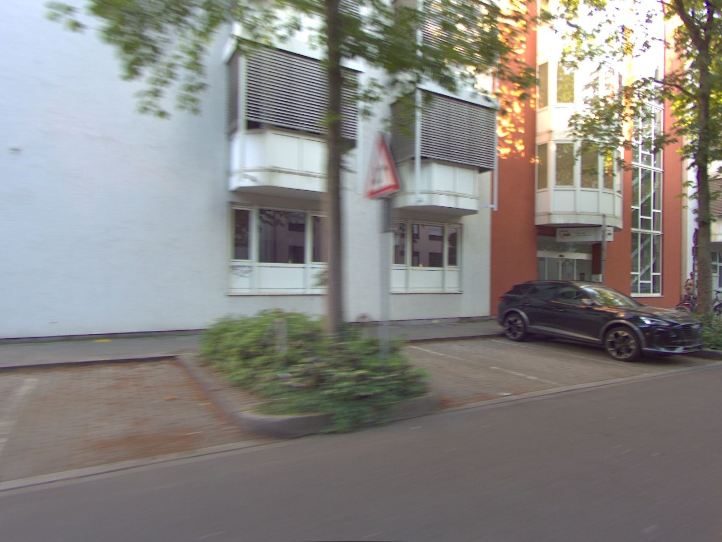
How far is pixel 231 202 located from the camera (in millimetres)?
10597

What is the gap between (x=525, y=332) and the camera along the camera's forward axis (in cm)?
1210

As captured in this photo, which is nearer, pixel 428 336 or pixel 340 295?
pixel 340 295

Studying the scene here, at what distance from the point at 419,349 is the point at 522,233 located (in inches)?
351

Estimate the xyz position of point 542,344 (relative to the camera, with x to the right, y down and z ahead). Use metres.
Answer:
(4.11, 1.61, 10.14)

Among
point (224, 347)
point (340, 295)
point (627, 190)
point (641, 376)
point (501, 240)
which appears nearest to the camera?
point (340, 295)

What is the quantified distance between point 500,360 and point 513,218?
892 cm

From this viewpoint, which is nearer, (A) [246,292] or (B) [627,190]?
(A) [246,292]

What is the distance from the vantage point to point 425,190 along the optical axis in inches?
479

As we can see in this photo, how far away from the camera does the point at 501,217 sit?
15659 mm

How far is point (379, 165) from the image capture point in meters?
5.51

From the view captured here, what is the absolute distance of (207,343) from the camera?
274 inches

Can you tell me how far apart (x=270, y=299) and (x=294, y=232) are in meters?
4.05

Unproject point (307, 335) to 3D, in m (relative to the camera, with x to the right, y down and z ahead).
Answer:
(-0.70, 0.79, 5.71)

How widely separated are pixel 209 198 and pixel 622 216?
17645 millimetres

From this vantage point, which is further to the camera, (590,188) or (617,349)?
(590,188)

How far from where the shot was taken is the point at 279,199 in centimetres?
1113

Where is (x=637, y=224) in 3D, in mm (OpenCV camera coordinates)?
(14459, -2358, 23484)

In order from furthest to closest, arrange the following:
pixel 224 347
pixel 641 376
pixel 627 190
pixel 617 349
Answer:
1. pixel 627 190
2. pixel 617 349
3. pixel 641 376
4. pixel 224 347

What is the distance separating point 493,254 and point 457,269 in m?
1.94

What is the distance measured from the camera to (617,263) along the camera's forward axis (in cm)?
1930

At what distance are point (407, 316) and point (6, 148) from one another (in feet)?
33.0

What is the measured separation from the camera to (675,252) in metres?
22.0
